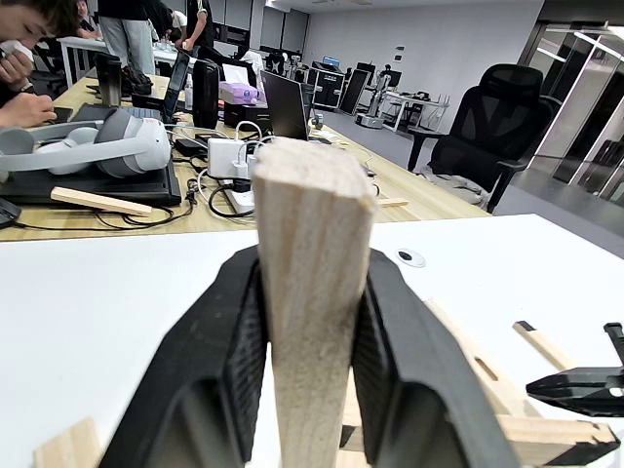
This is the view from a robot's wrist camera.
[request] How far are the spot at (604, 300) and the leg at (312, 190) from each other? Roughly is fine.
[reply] 757 mm.
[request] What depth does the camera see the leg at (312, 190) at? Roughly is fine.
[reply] 58 mm.
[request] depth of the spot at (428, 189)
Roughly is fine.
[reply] 958 mm.
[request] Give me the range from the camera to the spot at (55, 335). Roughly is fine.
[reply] 283 mm.
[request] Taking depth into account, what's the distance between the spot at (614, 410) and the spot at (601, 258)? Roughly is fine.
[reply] 725 mm.
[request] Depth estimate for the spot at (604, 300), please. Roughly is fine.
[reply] 556 mm.
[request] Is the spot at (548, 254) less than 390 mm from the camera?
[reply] No.
